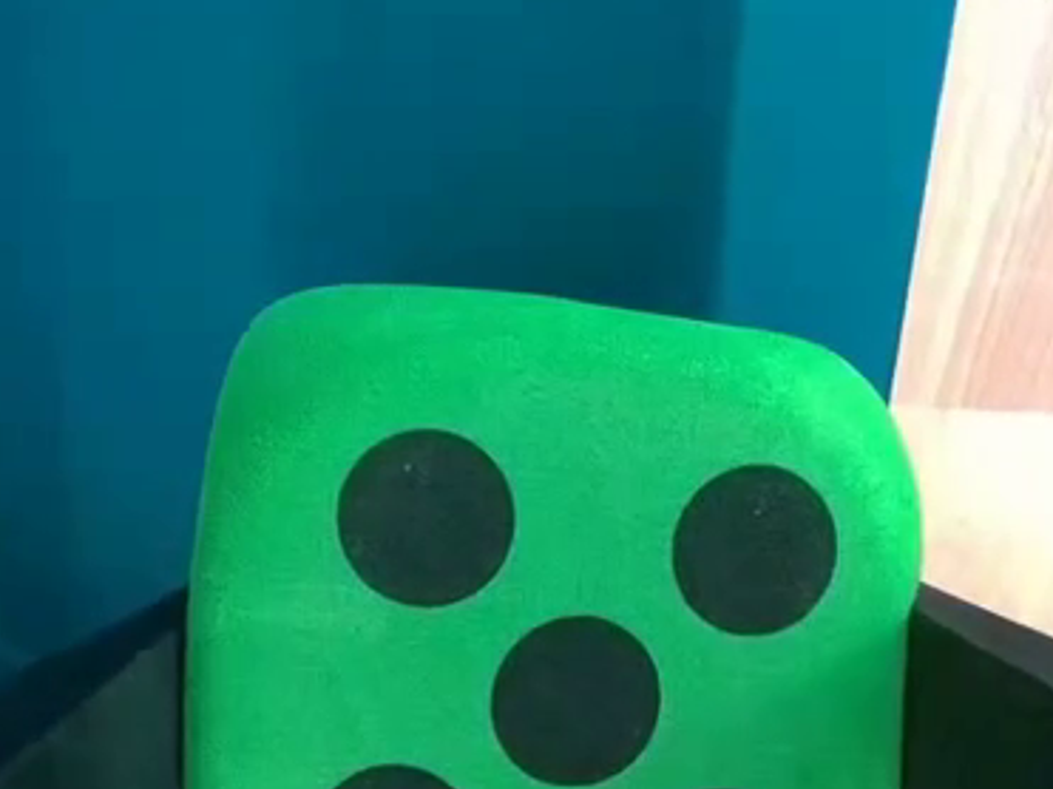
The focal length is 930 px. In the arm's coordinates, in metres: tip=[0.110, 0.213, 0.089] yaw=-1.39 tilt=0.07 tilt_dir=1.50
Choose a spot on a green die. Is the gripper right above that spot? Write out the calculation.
Green die: at (554, 560)
Where the gripper would land: (561, 632)
Gap right in the picture ≈ -0.002 m
Gap up in the picture ≈ 0.016 m
Picture right, in the arm's axes = (cos(yaw), sin(yaw)) = (cos(-1.39), sin(-1.39)) = (0.180, -0.984)
Picture up, in the arm's axes = (-sin(yaw), cos(yaw)) = (0.984, 0.180)
Move = gap right × picture right + gap up × picture up = -0.002 × (0.180, -0.984) + 0.016 × (0.984, 0.180) = (0.015, 0.005) m
Goal = tip + move = (0.110, 0.213) + (0.015, 0.005) = (0.125, 0.218) m
Distance to move = √(0.015² + 0.005²) = 0.016 m
Lined up (within 0.02 m)? 0.016 < 0.02, so yes
